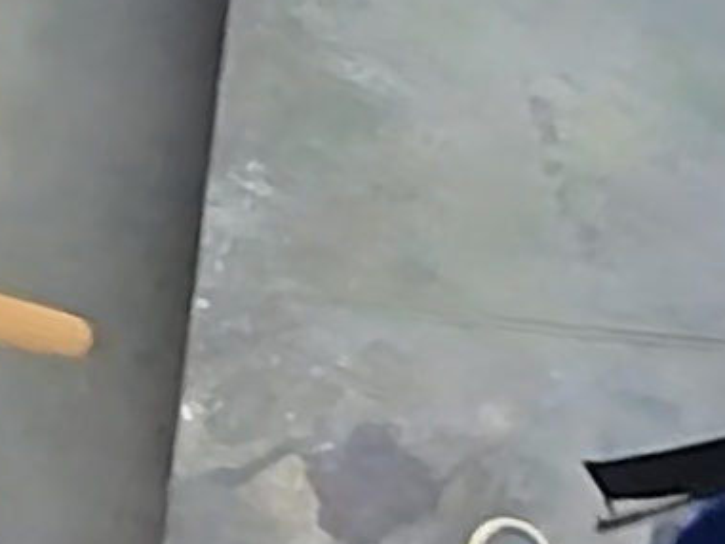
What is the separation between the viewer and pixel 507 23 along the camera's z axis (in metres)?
1.78

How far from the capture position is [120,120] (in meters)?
2.39

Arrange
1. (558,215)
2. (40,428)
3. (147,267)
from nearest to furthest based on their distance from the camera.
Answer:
(558,215), (40,428), (147,267)

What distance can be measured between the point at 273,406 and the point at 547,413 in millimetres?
322

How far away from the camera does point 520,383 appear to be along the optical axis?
162.4 cm

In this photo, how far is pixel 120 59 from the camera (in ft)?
7.95

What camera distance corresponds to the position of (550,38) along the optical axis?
177.2cm

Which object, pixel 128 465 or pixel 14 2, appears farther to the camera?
pixel 14 2

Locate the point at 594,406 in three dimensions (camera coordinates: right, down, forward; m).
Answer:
(0.270, 0.157, 1.619)

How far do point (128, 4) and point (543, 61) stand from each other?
1.00 meters

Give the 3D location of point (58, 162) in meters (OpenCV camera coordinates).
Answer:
(-0.527, -0.190, 2.301)

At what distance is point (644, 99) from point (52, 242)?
101.8 cm

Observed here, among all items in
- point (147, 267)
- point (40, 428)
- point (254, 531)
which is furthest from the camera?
point (147, 267)

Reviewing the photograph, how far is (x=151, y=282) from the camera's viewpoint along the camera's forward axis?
2.29 meters

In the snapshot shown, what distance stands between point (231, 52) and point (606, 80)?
0.48 metres

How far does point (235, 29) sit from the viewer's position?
5.657 feet

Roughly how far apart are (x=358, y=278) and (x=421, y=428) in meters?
0.20

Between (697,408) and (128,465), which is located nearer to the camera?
(697,408)

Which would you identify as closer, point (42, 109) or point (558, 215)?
point (558, 215)

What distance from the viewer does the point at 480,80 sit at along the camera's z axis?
1.75 meters

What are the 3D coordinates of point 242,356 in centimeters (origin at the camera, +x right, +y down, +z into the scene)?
(-14.4, 10.1, 161.2)

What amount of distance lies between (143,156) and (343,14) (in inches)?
28.56

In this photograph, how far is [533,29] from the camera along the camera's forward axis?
177.8 centimetres
